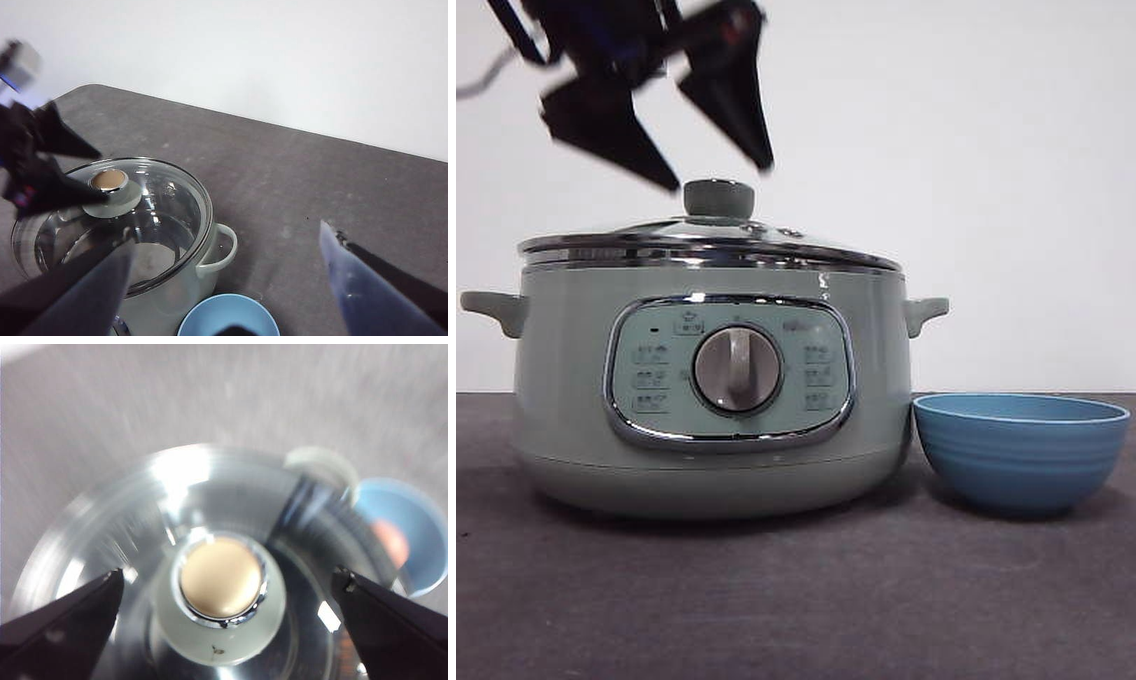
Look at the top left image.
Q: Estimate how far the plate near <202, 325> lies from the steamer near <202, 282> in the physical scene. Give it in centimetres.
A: about 5.8 centimetres
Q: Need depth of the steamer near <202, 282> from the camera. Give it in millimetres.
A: about 418 millimetres
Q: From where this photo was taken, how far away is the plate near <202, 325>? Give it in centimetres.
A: about 42.9 centimetres
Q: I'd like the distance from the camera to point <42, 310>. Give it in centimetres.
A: about 7.5 centimetres
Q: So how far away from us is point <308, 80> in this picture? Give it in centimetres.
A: about 76.6 centimetres
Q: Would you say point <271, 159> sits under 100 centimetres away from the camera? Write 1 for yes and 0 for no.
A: 1
